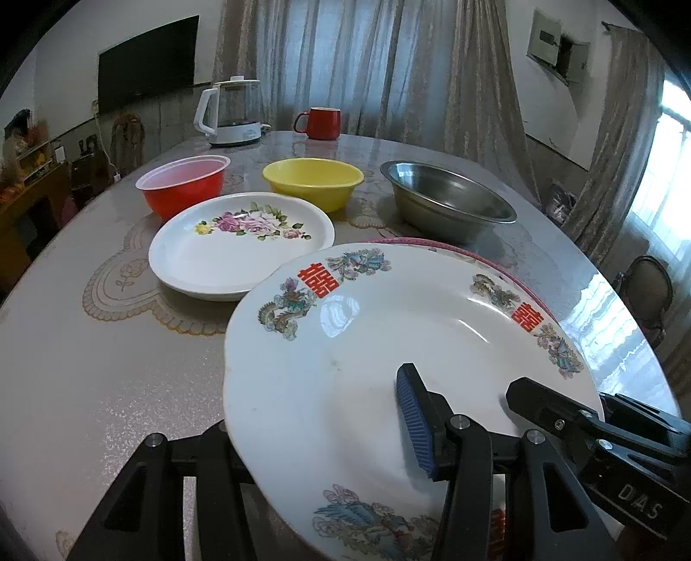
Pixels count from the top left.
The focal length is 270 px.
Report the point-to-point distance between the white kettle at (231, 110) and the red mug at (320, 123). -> 22.9 cm
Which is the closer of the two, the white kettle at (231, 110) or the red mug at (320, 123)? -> the white kettle
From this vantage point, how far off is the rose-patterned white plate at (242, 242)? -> 22.2 cm
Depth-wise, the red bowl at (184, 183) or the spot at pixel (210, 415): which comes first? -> the spot at pixel (210, 415)
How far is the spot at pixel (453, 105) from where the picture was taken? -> 128.9 cm
